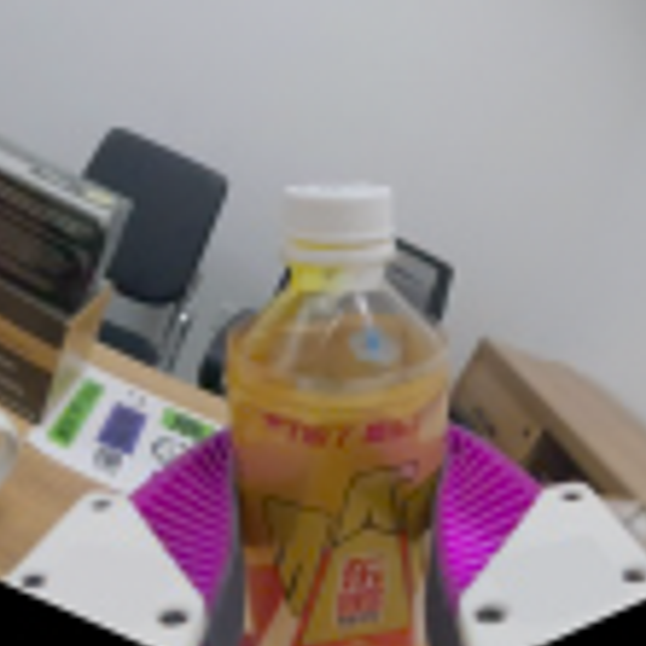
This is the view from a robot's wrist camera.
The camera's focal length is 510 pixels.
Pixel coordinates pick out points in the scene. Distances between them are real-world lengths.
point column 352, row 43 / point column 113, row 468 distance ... 4.6 ft
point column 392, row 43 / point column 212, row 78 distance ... 1.9 ft
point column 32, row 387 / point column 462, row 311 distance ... 5.2 ft
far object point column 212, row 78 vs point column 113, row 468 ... Point column 212, row 78
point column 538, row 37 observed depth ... 4.7 ft
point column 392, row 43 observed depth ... 4.5 ft
